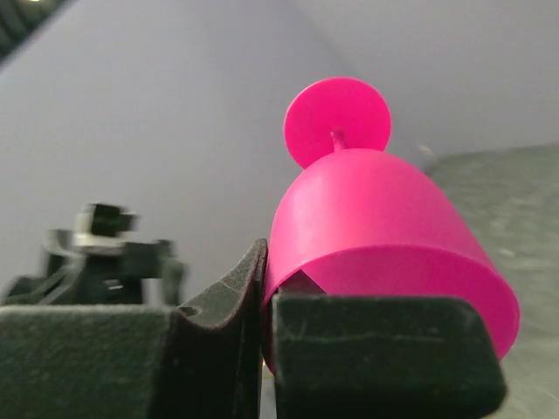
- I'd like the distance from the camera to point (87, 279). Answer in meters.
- 0.359 meters
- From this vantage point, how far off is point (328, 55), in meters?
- 0.857 meters
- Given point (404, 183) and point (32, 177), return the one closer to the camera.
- point (404, 183)
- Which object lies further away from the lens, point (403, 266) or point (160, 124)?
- point (160, 124)
